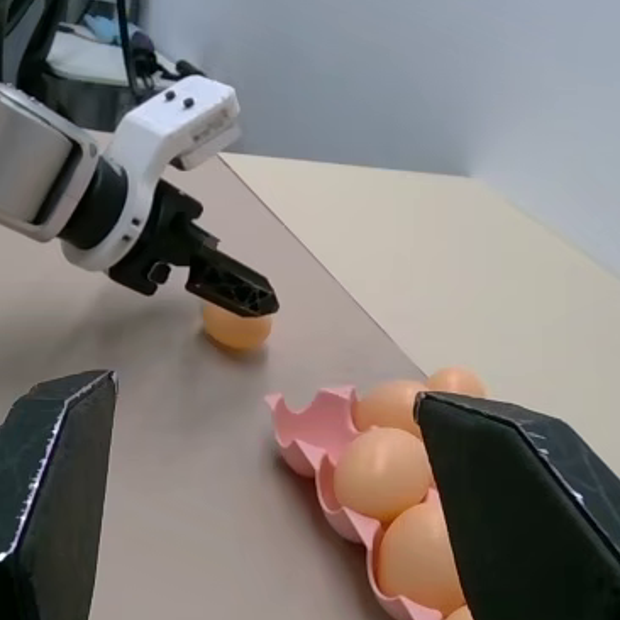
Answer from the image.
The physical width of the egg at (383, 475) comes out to 40mm.
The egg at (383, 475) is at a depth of 291mm.
